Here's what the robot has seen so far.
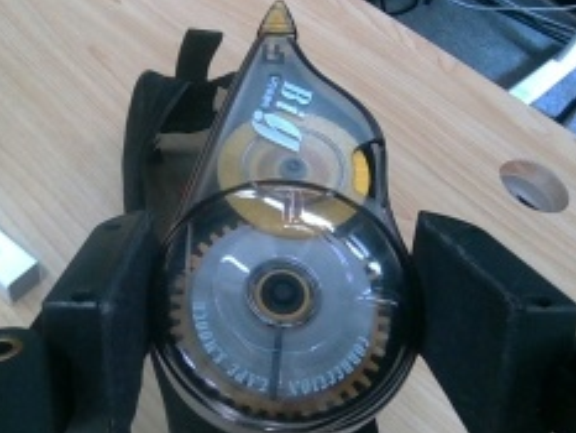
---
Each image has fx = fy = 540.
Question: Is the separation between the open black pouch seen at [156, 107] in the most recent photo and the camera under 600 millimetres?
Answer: Yes.

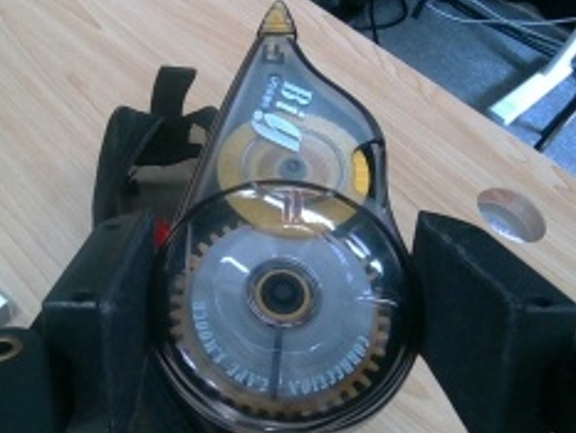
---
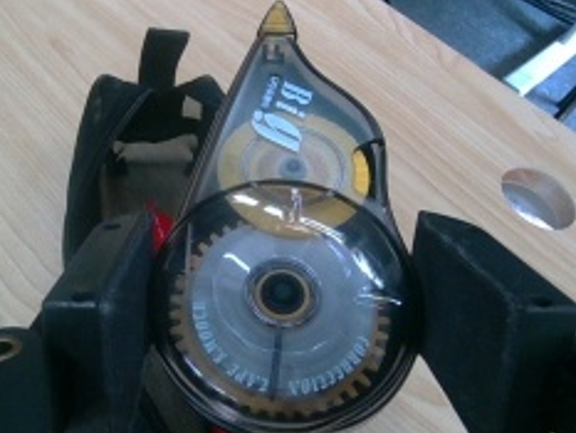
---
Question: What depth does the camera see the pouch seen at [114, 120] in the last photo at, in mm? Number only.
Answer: 209

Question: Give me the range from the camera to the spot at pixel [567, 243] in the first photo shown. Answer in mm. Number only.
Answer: 364

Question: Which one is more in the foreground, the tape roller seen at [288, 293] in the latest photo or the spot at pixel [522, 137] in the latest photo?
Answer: tape roller seen at [288, 293] in the latest photo

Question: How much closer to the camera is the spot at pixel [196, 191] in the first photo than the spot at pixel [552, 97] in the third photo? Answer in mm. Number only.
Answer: 1458

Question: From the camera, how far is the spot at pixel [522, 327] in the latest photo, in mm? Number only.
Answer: 73

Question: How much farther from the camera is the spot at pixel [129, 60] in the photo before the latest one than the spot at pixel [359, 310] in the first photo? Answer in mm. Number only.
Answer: 302

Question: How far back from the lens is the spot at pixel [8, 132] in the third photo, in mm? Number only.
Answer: 278

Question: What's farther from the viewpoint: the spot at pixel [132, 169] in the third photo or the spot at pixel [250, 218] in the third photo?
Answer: spot at pixel [132, 169] in the third photo

